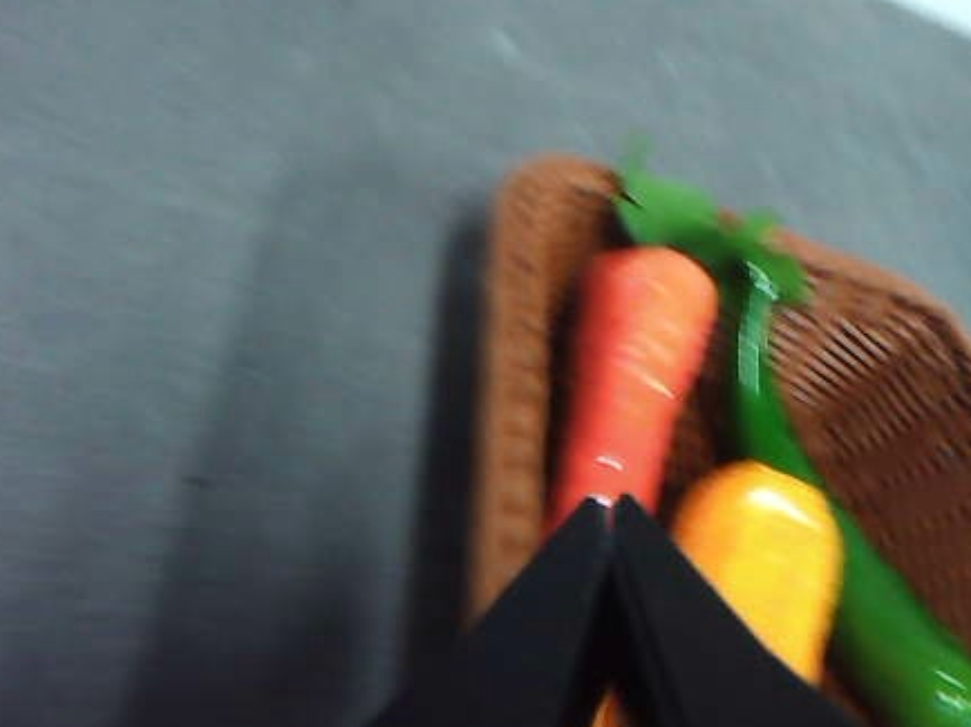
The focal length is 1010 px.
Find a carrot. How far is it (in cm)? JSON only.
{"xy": [636, 379], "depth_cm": 29.4}
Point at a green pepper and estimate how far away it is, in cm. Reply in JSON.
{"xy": [862, 638], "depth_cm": 30.5}
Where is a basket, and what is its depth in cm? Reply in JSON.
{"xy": [907, 414], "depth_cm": 38.2}
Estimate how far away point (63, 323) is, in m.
0.282
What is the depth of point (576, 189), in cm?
32.8
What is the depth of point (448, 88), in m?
0.437
